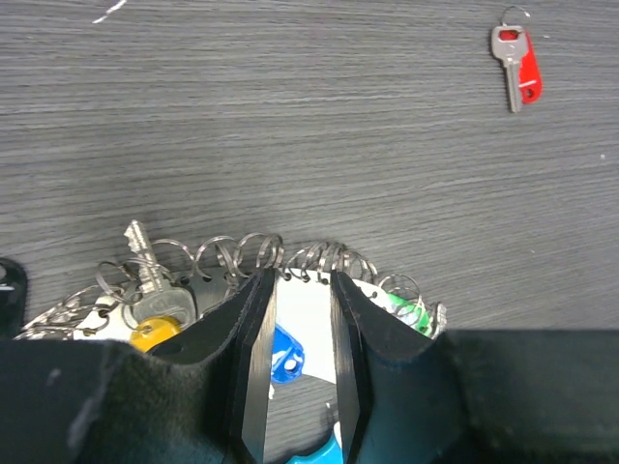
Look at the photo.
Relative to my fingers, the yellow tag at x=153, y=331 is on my left.
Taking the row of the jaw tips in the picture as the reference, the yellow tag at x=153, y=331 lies below it.
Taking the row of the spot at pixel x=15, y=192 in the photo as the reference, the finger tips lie below it.
